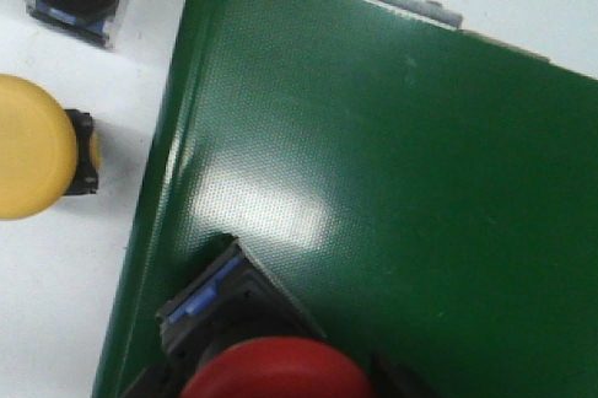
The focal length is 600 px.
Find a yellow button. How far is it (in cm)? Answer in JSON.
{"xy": [0, 150], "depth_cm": 16.1}
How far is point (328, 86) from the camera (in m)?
0.18
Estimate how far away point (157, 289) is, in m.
0.18
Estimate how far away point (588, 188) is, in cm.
19.6
